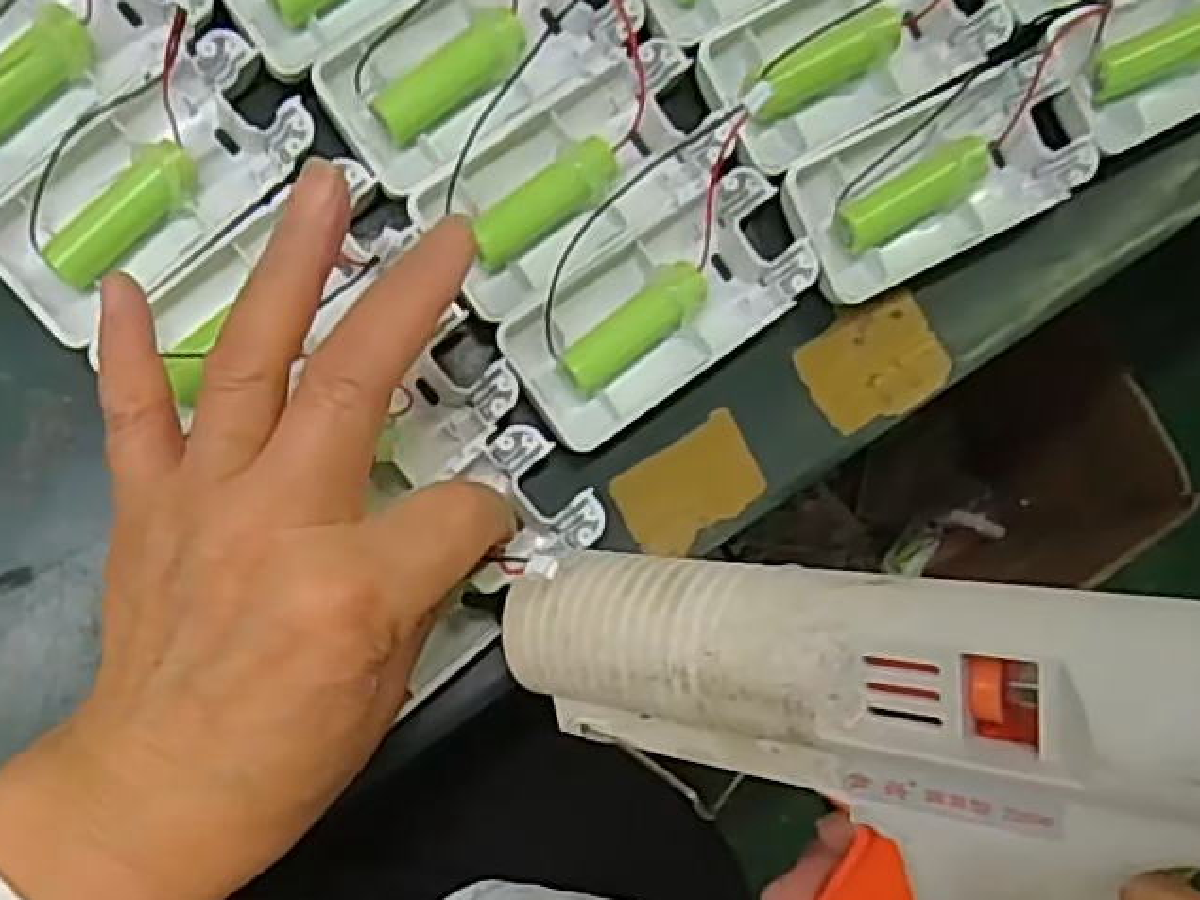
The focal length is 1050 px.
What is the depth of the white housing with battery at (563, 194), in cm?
31.3
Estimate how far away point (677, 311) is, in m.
0.308
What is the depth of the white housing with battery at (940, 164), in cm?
32.0
